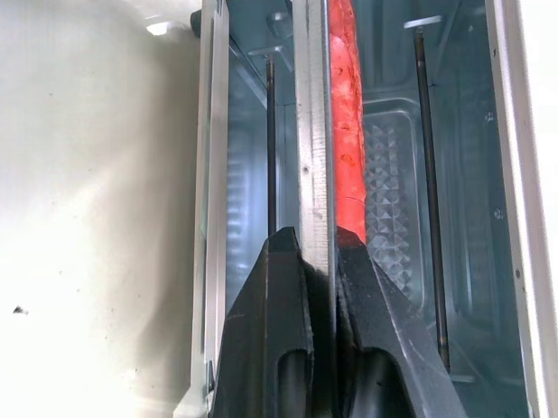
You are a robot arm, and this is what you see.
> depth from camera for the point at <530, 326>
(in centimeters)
14.0 cm
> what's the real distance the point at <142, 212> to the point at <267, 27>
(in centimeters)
15.3 cm
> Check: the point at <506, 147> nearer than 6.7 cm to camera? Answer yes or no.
no
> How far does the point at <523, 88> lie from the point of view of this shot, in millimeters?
141 mm
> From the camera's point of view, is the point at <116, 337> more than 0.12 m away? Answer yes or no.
yes
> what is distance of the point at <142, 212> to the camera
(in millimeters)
231 mm
